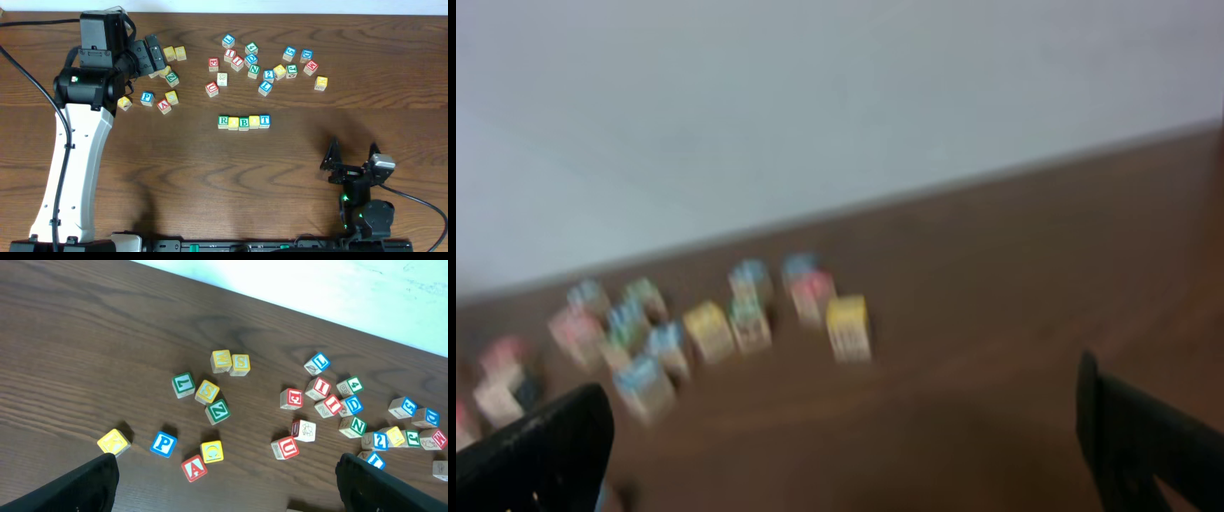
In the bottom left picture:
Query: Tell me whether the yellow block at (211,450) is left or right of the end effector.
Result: Left, that's it.
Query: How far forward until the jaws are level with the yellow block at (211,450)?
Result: Approx. 19.4 cm.
